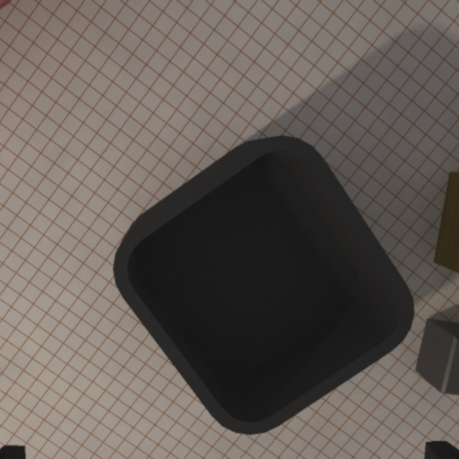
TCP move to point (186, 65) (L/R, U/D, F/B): Left 0.8 cm, up 11.2 cm, forward 15.7 cm
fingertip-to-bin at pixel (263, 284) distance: 15.3 cm
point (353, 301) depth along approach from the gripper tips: 14.8 cm
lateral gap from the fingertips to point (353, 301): Right 8.1 cm
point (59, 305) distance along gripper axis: 15.0 cm
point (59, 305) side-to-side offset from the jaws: Left 7.7 cm
